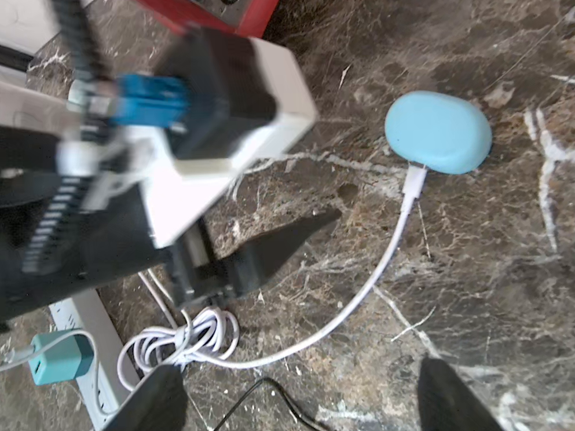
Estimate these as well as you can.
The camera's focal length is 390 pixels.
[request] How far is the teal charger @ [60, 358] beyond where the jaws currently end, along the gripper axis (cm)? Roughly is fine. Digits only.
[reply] 19
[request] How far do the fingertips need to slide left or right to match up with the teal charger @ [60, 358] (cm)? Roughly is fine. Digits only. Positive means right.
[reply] -23
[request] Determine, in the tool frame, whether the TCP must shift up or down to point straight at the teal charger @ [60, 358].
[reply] down
